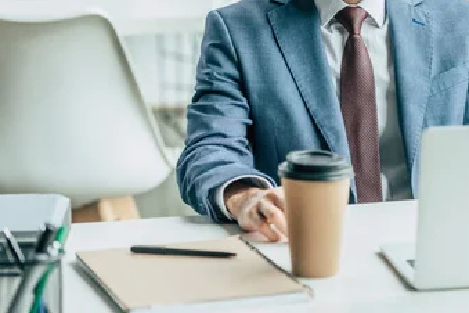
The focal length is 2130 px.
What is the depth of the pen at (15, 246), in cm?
254.7
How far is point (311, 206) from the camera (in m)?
2.730
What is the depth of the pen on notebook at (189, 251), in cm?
282.1
